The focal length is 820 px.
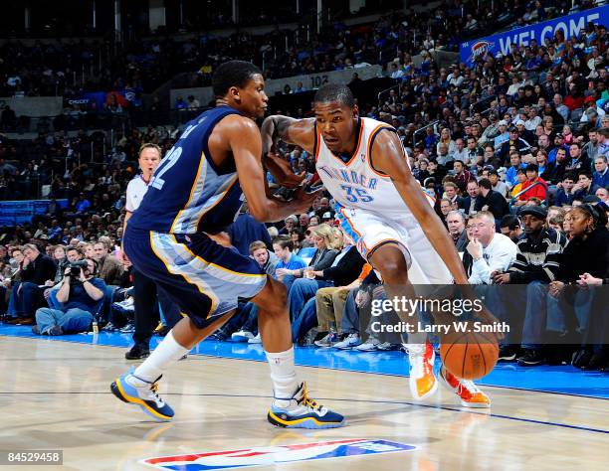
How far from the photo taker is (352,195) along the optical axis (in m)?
4.43

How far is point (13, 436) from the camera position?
137 inches

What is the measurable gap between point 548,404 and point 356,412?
3.51 ft

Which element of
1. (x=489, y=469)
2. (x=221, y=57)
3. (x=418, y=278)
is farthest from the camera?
(x=221, y=57)

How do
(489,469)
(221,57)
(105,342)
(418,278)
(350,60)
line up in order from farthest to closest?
(221,57) > (350,60) > (105,342) > (418,278) > (489,469)

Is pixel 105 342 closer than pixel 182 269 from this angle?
No

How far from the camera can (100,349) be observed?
26.0 feet

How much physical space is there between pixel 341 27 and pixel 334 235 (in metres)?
17.5

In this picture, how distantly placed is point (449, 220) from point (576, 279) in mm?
1717

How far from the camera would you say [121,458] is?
10.0ft

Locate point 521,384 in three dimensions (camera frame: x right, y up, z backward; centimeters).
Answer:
(141, -97, -532)

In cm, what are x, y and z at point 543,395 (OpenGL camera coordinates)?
(138, -93, -473)

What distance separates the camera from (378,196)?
14.3 ft

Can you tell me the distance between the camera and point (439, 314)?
14.2ft

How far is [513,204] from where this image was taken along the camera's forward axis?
10.3m

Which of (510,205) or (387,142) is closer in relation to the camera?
(387,142)

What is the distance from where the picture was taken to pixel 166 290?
3789mm

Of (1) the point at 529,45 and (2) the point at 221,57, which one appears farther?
(2) the point at 221,57

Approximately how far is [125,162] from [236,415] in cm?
1871

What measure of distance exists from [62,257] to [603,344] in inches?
310

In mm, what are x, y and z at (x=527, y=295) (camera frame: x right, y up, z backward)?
(1718, -463, -6301)

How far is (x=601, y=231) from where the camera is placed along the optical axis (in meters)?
5.97

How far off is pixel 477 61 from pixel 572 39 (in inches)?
96.3
